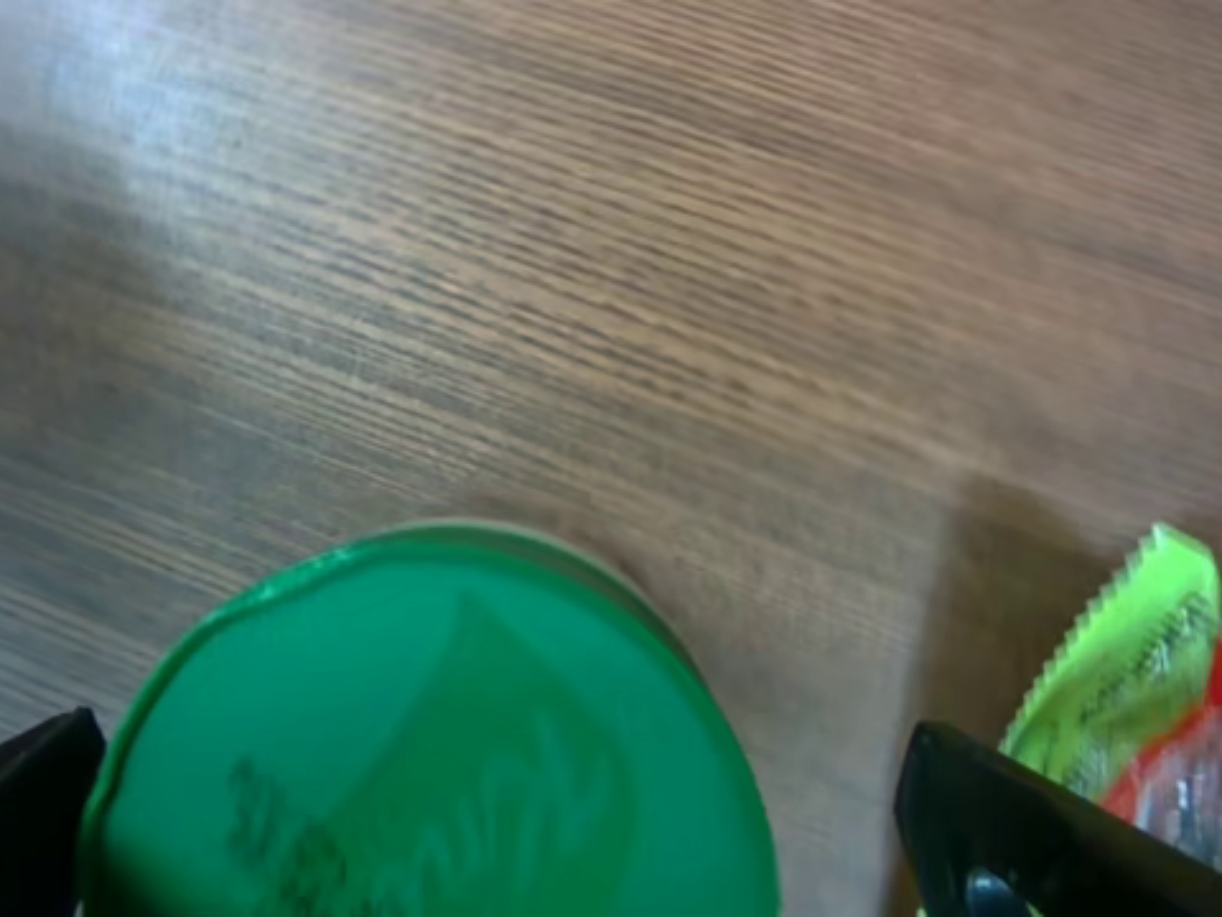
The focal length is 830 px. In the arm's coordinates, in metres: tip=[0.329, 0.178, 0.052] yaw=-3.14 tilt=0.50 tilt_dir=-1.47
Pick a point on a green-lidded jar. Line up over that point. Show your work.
Green-lidded jar: at (426, 739)
Spot straight below the gripper: (499, 759)
Gap right in the picture: about -0.006 m
Gap up in the picture: about 0.007 m
Picture right, in the arm's axes = (cos(yaw), sin(yaw)) = (cos(-3.14), sin(-3.14)) = (-1.000, -0.002)
Picture up, in the arm's axes = (-sin(yaw), cos(yaw)) = (0.002, -1.000)
Move = gap right * picture right + gap up * picture up = -0.006 * (-1.000, -0.002) + 0.007 * (0.002, -1.000) = (0.006, -0.007) m
New position = tip + move = (0.329, 0.178) + (0.006, -0.007) = (0.335, 0.171) m
Length of the move = sqrt(0.006^2 + (-0.007)^2) = 0.009 m
Lined up before moving (within 0.02 m)? 0.009 < 0.02, so yes
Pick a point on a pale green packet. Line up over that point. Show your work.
Pale green packet: at (1116, 689)
Spot straight below the gripper: (499, 759)
Gap right in the picture: about 0.100 m
Gap up in the picture: about 0.000 m
Picture right, in the arm's axes = (cos(yaw), sin(yaw)) = (cos(-3.14), sin(-3.14)) = (-1.000, -0.002)
Picture up, in the arm's axes = (-sin(yaw), cos(yaw)) = (0.002, -1.000)
Move = gap right * picture right + gap up * picture up = 0.100 * (-1.000, -0.002) + 0.000 * (0.002, -1.000) = (-0.100, 0.000) m
New position = tip + move = (0.329, 0.178) + (-0.100, 0.000) = (0.229, 0.178) m
Length of the move = sqrt((-0.100)^2 + 0.000^2) = 0.100 m
Lined up before moving (within 0.02 m)? 0.100 >= 0.02, so no
